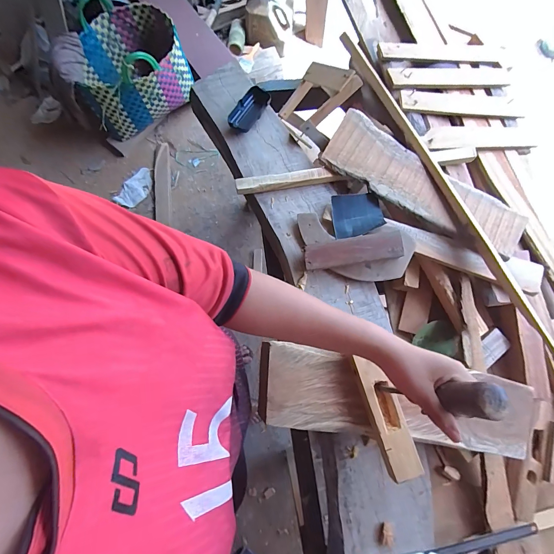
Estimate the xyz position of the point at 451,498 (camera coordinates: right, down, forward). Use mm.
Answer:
(334, 424, 593)

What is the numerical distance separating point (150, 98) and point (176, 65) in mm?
173

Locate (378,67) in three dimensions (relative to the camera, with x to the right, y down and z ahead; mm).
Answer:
(258, -532, 787)

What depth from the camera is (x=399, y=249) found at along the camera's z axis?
0.57m

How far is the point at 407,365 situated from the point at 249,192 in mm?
451

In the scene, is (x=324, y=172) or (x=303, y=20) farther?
(x=303, y=20)

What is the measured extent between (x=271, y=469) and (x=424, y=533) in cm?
82.3

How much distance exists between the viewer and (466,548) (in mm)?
532

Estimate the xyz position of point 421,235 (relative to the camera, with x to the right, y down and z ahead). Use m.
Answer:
(0.285, -0.081, 0.611)

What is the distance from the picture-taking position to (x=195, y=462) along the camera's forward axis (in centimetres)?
24.3

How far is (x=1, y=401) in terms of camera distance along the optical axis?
0.14m

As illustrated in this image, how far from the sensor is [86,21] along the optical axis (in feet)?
4.07

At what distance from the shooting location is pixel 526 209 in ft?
2.28

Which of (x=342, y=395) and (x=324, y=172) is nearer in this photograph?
(x=342, y=395)

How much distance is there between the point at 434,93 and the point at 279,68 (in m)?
1.10

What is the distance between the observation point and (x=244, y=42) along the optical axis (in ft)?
5.21

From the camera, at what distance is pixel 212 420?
26.8cm

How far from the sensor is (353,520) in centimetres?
52.6

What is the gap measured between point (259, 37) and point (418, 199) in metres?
1.41

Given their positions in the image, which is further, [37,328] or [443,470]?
[443,470]

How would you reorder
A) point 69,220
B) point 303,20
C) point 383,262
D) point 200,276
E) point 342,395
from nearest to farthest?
point 69,220 → point 200,276 → point 342,395 → point 383,262 → point 303,20

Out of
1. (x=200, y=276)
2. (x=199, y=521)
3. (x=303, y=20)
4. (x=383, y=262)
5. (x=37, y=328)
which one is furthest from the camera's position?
(x=303, y=20)

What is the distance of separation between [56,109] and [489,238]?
1930 mm
